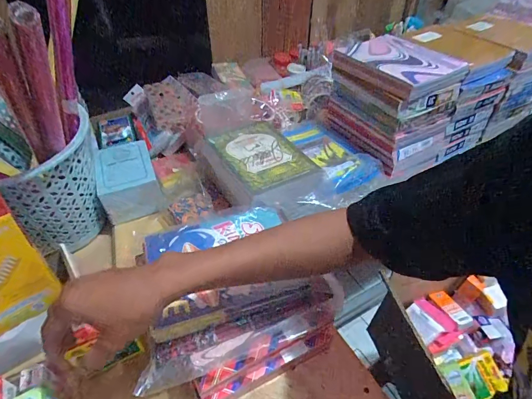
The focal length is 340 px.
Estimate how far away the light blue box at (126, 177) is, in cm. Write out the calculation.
Edges: (112, 145), (140, 218)
Real size ≈ 16.0 cm
Size in the image = √((140 − 112)² + (218 − 145)²) = 78 px
Depth = focal length × real size ÷ size in the image = 340 × 16.0 ÷ 78 = 69.7 cm
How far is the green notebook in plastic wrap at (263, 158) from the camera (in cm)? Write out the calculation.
Edges: (208, 139), (319, 170)
Real size ≈ 22.6 cm
Size in the image = √((319 − 208)² + (170 − 139)²) = 115 px
Depth = focal length × real size ÷ size in the image = 340 × 22.6 ÷ 115 = 66.8 cm
